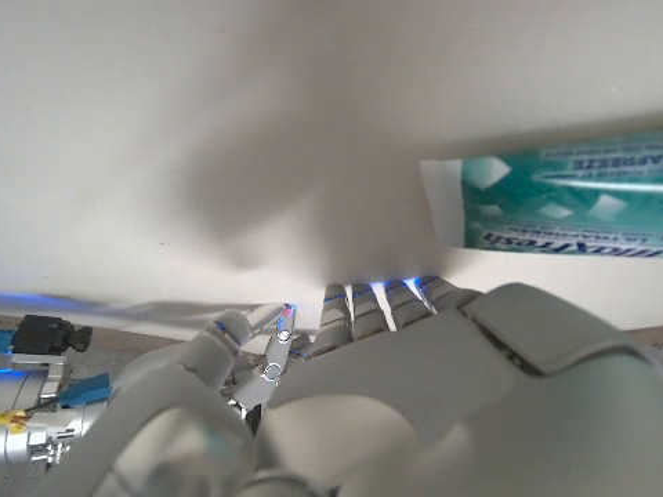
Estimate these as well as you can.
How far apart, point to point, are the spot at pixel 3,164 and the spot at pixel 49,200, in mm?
17 millimetres
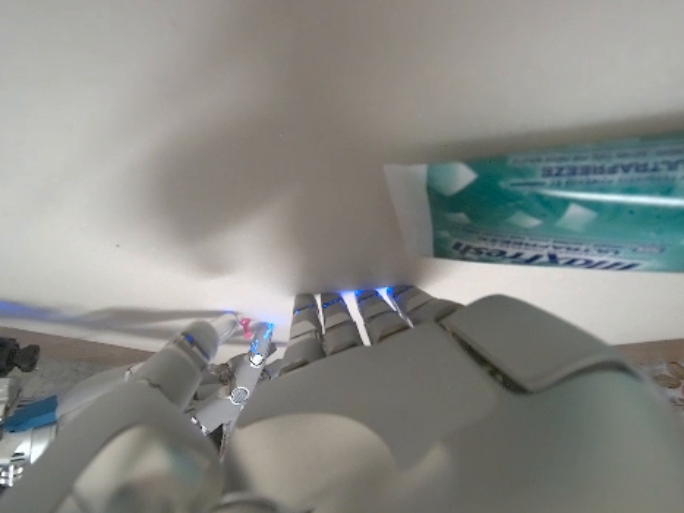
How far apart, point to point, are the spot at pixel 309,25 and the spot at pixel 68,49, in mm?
45 millimetres
